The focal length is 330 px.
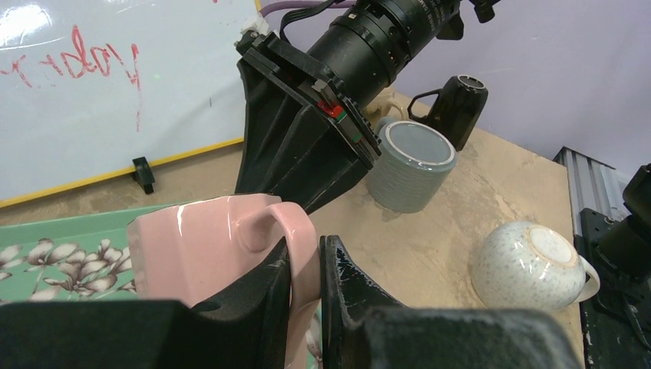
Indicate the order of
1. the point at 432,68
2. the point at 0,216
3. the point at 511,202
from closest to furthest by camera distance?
the point at 0,216
the point at 511,202
the point at 432,68

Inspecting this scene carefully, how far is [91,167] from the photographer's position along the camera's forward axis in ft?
1.116

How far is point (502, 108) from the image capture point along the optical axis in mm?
669

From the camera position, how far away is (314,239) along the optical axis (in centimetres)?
13.0

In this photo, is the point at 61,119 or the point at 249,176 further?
the point at 61,119

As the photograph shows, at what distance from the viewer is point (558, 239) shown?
0.332 m

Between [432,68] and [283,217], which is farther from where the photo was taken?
[432,68]

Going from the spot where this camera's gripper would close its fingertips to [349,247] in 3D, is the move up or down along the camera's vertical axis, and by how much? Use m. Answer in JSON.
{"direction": "down", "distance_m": 0.043}

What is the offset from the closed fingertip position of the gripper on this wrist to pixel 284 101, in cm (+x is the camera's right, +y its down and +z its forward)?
(-2.0, -7.6, 4.8)

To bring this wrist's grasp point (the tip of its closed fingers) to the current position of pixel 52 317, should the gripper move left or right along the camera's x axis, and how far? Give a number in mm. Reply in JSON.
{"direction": "left", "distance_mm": 21}

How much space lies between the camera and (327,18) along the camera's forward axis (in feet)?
2.370

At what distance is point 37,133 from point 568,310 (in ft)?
1.953

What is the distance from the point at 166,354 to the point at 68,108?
1.287 ft

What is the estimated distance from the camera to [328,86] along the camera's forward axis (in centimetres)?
18.3

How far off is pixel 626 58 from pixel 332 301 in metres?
0.716

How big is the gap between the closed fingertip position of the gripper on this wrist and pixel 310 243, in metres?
0.020

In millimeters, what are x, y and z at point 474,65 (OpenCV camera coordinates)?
(285, -241, 650)

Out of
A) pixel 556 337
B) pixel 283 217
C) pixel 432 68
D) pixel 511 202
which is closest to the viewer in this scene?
pixel 556 337

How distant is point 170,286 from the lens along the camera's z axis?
148 mm

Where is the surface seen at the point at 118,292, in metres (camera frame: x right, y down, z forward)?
(-0.183, 0.091, 0.283)

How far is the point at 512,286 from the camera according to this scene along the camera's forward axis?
1.041ft

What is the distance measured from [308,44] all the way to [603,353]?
2.467ft

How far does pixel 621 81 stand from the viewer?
56.2 cm

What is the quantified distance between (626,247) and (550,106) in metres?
0.325

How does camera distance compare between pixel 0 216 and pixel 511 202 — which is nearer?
pixel 0 216

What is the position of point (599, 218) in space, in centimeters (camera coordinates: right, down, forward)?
(41.3, 4.8, 50.2)

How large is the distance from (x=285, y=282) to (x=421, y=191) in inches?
13.03
